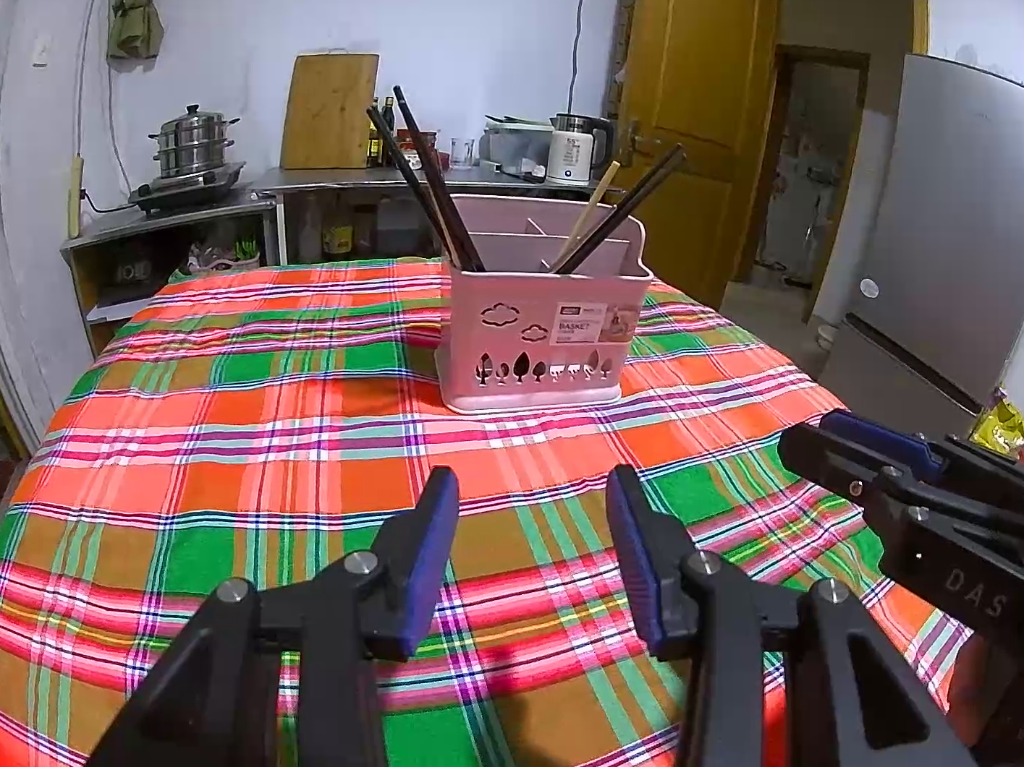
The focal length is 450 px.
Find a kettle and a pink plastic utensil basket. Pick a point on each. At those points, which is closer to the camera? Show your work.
Kettle: at (578, 157), depth ≈ 131.8 cm
Pink plastic utensil basket: at (530, 337), depth ≈ 30.9 cm
Compare the depths: 30.9 < 131.8
Closer to the camera: pink plastic utensil basket
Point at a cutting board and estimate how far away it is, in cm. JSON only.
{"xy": [333, 89], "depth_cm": 123.2}
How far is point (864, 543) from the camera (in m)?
0.227
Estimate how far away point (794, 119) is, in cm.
278.1
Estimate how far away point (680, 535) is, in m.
0.084
